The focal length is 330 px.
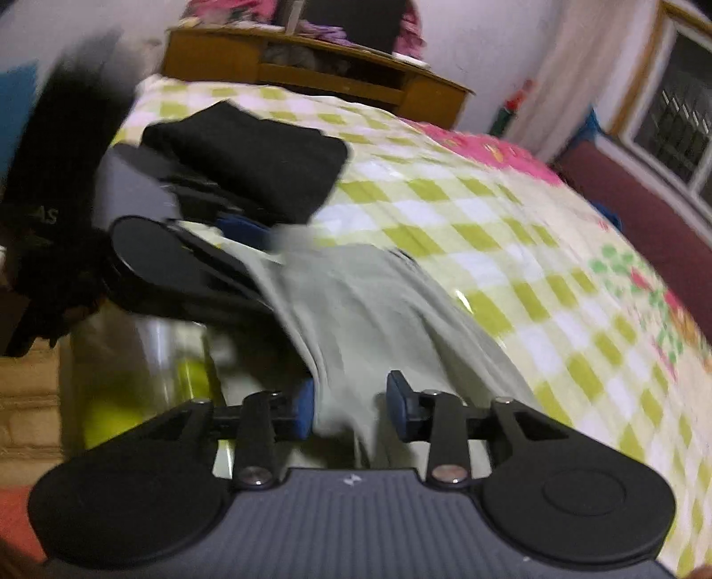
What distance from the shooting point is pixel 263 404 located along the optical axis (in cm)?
8.8

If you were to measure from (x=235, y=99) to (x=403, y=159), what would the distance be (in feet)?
1.203

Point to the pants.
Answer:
(378, 311)

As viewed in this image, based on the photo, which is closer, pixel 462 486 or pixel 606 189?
pixel 462 486

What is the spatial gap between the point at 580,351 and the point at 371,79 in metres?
1.387

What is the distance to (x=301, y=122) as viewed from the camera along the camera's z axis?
1.905 ft

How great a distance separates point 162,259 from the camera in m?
0.116

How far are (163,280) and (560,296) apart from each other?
45.7 centimetres

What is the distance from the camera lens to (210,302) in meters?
0.129

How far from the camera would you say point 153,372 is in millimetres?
173

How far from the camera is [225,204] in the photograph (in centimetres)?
20.7

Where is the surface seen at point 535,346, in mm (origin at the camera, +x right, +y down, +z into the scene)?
(182, 47, 289)

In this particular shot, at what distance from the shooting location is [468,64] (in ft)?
5.498

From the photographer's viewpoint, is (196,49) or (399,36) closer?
(196,49)

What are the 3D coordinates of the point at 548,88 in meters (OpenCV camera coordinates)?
(1.370, -1.462, 1.659)

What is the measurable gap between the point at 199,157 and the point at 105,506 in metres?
0.301

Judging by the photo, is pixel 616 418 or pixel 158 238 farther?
pixel 616 418

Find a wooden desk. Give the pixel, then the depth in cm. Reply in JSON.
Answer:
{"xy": [311, 71], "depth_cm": 104.0}

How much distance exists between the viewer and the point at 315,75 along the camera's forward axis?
1054 millimetres
